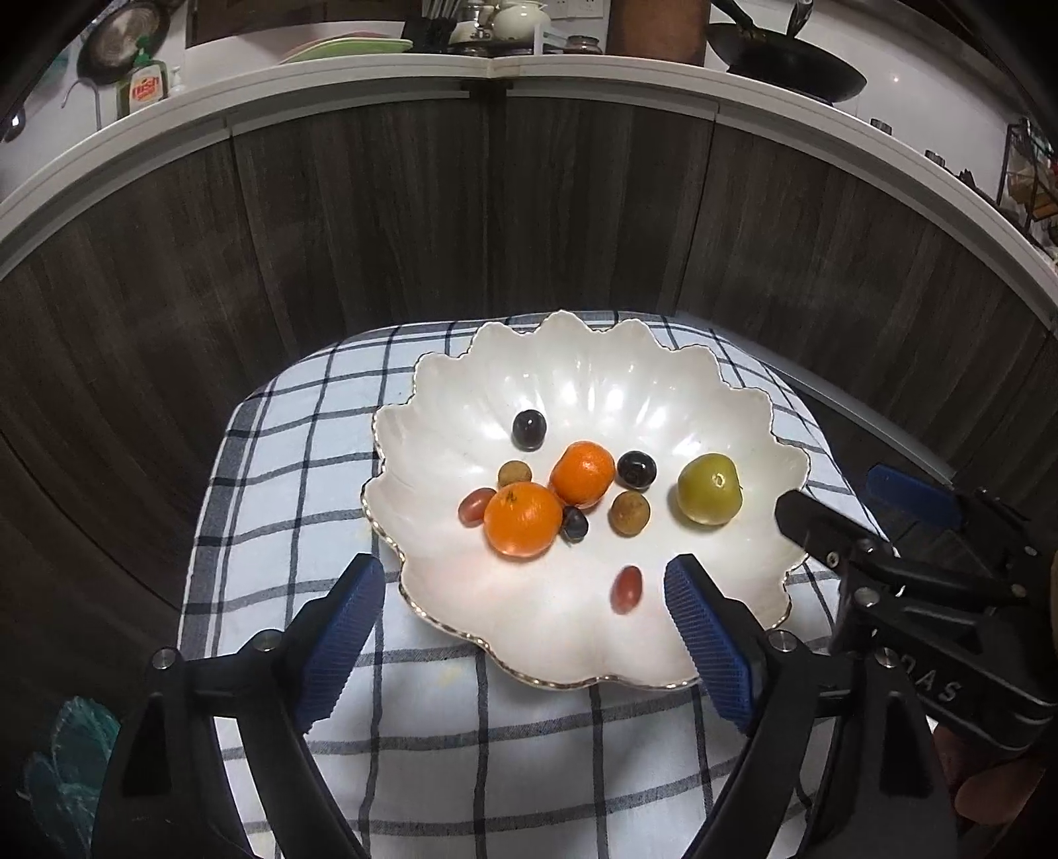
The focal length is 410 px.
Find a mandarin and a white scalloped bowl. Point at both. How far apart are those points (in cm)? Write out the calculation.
Mandarin: pixel (523, 514), depth ~ 23.0 cm
White scalloped bowl: pixel (615, 389), depth ~ 33.1 cm
Offset across the image ~ 11.6 cm
Depth offset = 33.1 - 23.0 = 10.1 cm
Straight-line distance = sqrt(offset across the image**2 + depth offset**2) = sqrt(11.6**2 + 10.1**2) = 15.4 cm
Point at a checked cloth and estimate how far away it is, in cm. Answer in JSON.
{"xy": [438, 756], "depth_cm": 16.8}
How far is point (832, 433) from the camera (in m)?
0.522
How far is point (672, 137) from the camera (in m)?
0.408
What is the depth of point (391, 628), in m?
0.217
